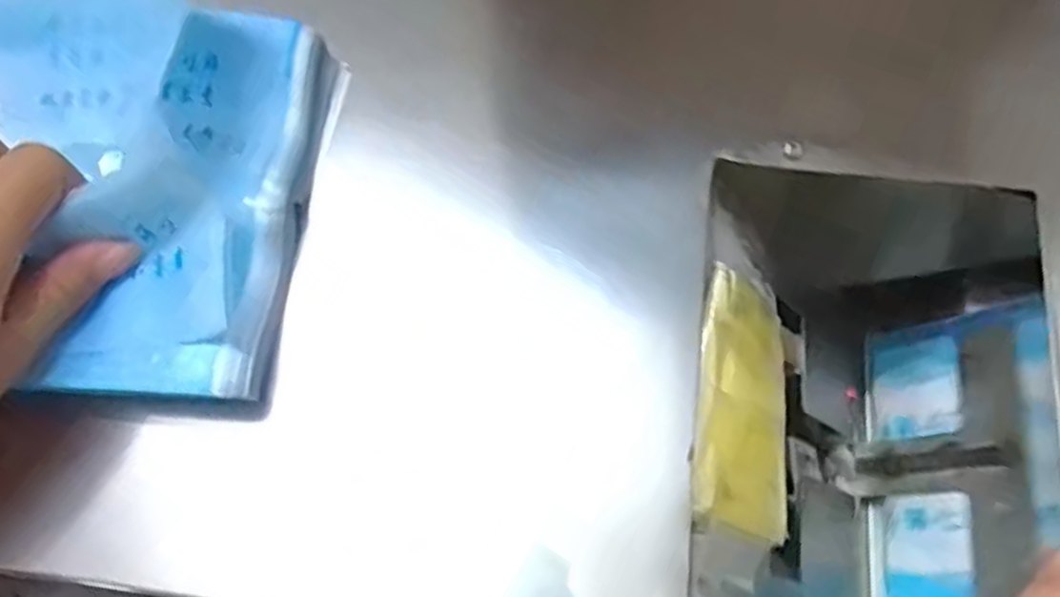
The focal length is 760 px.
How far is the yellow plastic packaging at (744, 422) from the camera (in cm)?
30.8
